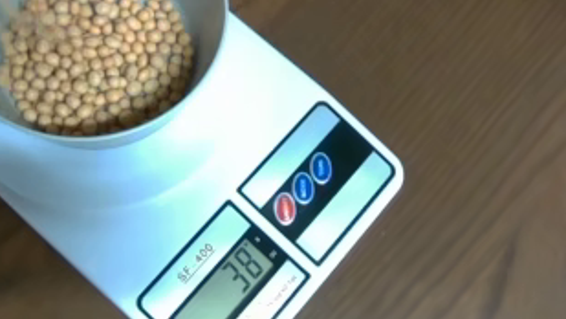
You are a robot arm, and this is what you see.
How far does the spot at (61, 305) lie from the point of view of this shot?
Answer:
Around 28.3 centimeters
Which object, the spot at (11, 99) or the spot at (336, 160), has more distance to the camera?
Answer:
The spot at (336, 160)
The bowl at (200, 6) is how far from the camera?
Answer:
Around 28.1 centimeters
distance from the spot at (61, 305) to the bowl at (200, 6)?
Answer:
Around 16.0 centimeters
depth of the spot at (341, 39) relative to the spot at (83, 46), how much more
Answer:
Around 8.3 centimeters
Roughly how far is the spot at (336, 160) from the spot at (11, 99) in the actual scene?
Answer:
Around 16.1 centimeters
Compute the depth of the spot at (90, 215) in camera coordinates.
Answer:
Around 27.6 centimeters
